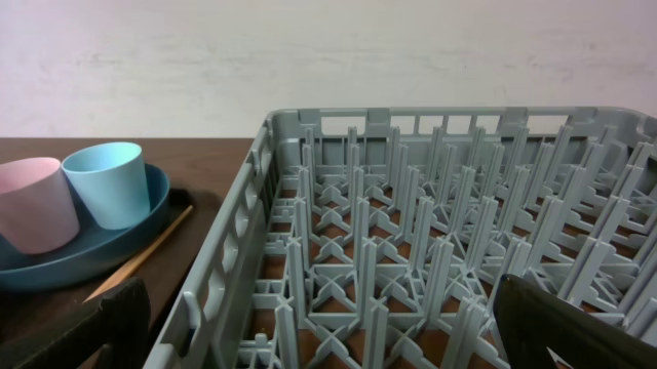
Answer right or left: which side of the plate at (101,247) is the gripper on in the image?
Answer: Right.
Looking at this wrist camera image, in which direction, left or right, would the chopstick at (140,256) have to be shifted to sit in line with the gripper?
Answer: Right.
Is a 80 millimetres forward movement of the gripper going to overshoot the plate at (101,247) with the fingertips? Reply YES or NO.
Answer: NO.
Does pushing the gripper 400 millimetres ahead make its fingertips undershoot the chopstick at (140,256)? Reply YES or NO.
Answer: NO.
